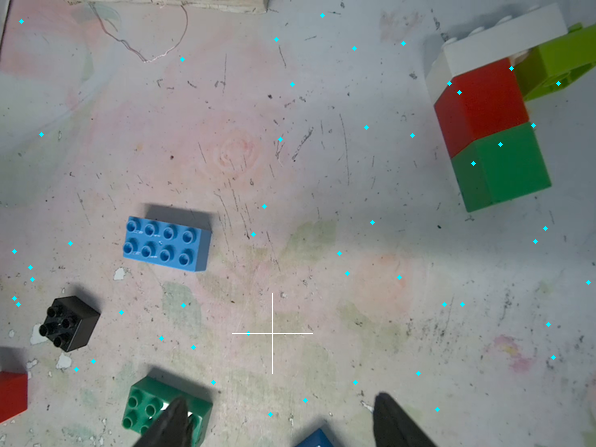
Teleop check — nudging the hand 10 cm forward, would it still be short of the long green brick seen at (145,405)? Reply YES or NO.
NO
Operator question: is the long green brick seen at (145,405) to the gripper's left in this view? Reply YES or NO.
YES
